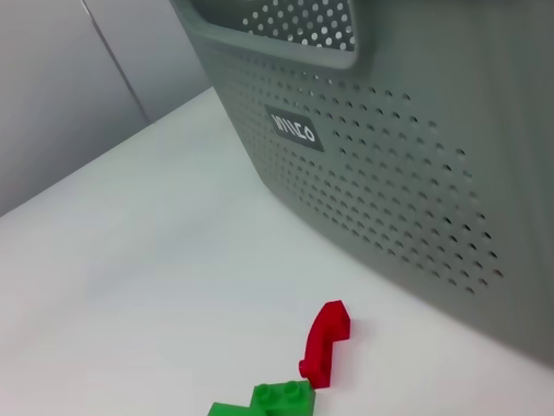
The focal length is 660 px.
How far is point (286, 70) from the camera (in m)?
0.331
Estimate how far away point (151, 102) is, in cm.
84.4
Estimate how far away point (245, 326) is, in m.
0.412
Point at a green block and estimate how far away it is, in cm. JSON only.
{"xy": [261, 402], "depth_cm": 34.5}
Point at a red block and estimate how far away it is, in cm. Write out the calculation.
Pixel: (323, 343)
Edge pixels: (309, 382), (342, 302)
Size in the image = √((342 − 309)² + (382 − 302)²) = 87 px
Physical size ≈ 4.8 cm
Depth = focal length × physical size ÷ size in the image = 660 × 4.8 ÷ 87 = 36.4 cm
